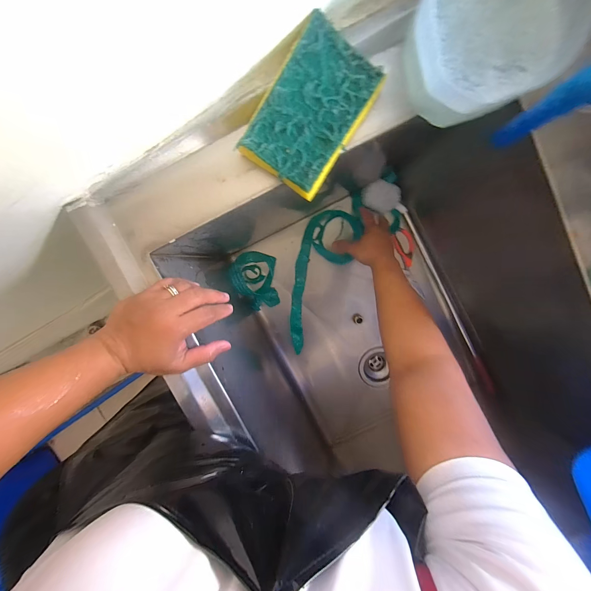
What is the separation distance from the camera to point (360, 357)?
737 mm

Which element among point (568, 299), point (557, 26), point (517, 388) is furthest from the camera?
point (517, 388)

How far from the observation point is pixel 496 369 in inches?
26.28

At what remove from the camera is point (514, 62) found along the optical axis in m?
0.26

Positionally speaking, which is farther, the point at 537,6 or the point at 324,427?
the point at 324,427

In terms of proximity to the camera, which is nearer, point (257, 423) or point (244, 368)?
point (257, 423)

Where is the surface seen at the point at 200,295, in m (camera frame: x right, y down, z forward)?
(-0.109, 0.000, 0.311)

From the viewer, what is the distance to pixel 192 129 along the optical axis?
11.57 inches

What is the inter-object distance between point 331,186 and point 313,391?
55.4 centimetres

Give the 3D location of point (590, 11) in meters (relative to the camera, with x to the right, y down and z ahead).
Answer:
(0.250, -0.241, 0.229)

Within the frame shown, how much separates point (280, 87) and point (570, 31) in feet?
0.87

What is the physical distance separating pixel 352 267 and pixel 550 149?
0.62 metres

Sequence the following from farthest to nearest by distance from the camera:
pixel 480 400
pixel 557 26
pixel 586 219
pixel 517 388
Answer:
pixel 480 400 > pixel 517 388 > pixel 586 219 > pixel 557 26

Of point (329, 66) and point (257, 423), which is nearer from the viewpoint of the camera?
point (329, 66)

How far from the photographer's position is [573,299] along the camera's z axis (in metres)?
0.35

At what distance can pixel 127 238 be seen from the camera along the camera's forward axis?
31.6cm

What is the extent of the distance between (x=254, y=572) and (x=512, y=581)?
0.492ft

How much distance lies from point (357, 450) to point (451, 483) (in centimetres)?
57.2

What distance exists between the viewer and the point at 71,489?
1.124 feet

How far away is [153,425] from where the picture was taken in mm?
400

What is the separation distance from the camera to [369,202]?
2.040ft

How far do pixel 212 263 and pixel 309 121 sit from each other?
0.45m

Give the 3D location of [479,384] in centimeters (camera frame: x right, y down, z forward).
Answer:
(49.5, 24.0, 72.7)
